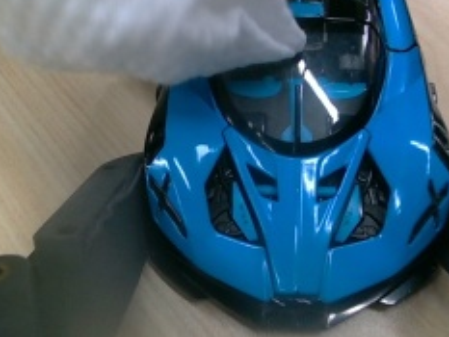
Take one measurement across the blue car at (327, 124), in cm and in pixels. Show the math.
Physical size ≈ 5.9 cm
Endpoints: (147, 137), (441, 117)
Apparent size = √((441 − 147)² + (137 − 117)²) = 295 px
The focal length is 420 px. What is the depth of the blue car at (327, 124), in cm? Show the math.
Depth = focal length × physical size ÷ apparent size = 420 × 5.9 ÷ 295 = 8.4 cm
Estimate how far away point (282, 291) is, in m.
0.073
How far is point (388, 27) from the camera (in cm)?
9.2
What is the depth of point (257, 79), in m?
0.085
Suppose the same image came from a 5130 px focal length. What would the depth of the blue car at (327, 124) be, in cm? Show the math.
Depth = focal length × physical size ÷ apparent size = 5130 × 5.9 ÷ 295 = 102.6 cm
